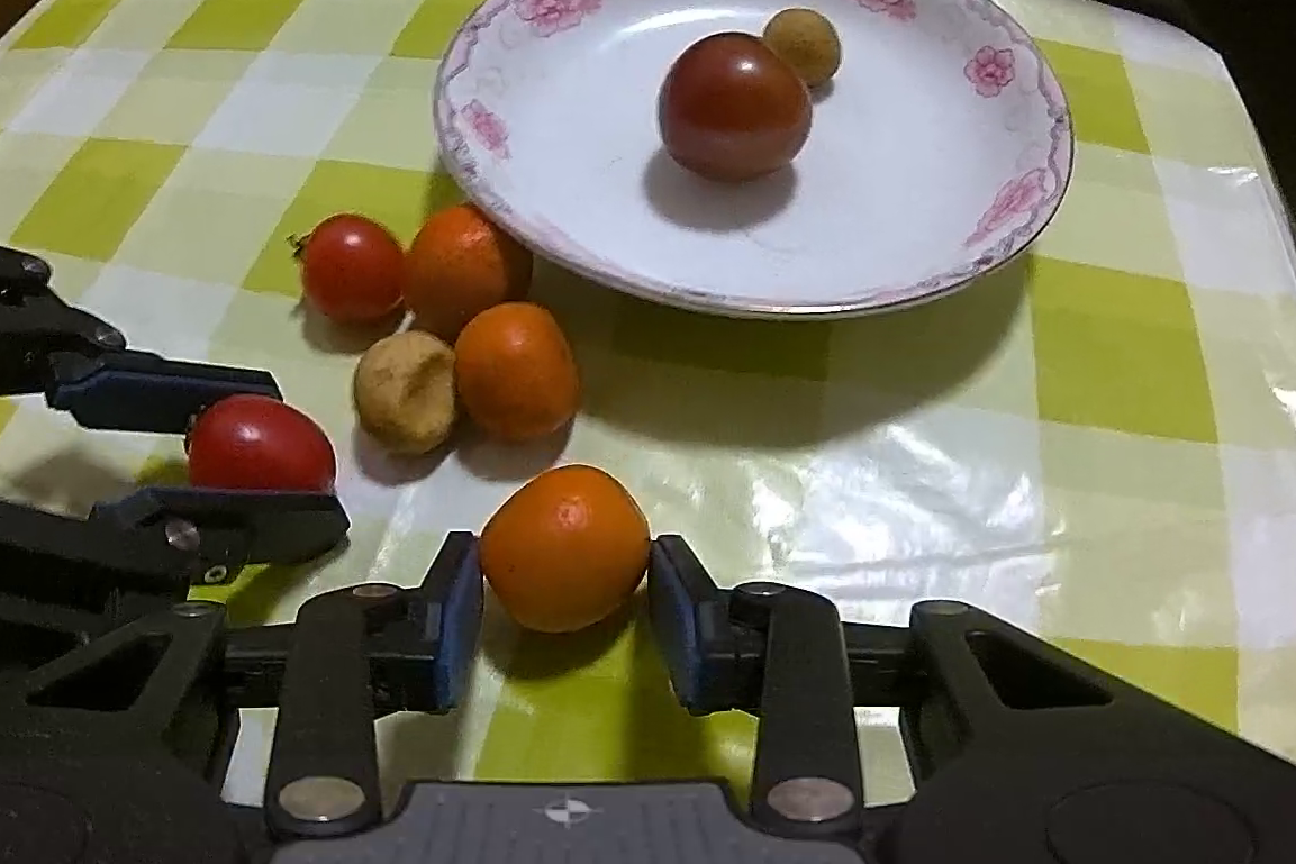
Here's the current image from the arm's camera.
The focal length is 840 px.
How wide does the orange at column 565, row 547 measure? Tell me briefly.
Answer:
That'd be about 3.0 centimeters.
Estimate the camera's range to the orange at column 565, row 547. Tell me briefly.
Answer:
Approximately 13.7 centimeters.
